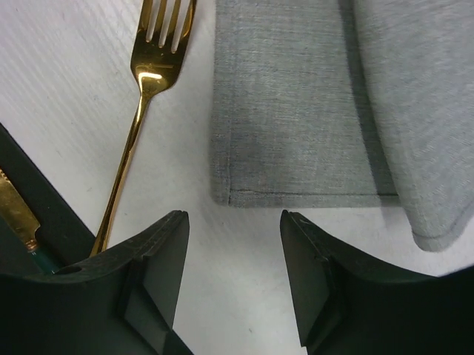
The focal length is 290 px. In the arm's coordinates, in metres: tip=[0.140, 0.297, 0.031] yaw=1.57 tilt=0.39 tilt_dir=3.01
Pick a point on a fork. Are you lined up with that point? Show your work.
Fork: pixel (157, 62)
Spot straight below the gripper: (227, 186)
Gap right in the image ≈ -0.033 m
Gap up in the image ≈ 0.070 m
Image right, in the arm's axes = (cos(yaw), sin(yaw)) = (cos(1.57), sin(1.57)) = (0.001, 1.000)
Image up, in the arm's axes = (-sin(yaw), cos(yaw)) = (-1.000, 0.001)
Move = gap right * image right + gap up * image up = -0.033 * (0.001, 1.000) + 0.070 * (-1.000, 0.001) = (-0.070, -0.033) m
New position = tip + move = (0.140, 0.297) + (-0.070, -0.033) = (0.070, 0.264) m
Length of the move = sqrt((-0.070)^2 + (-0.033)^2) = 0.077 m
Lined up (within 0.02 m)? 0.077 >= 0.02, so no
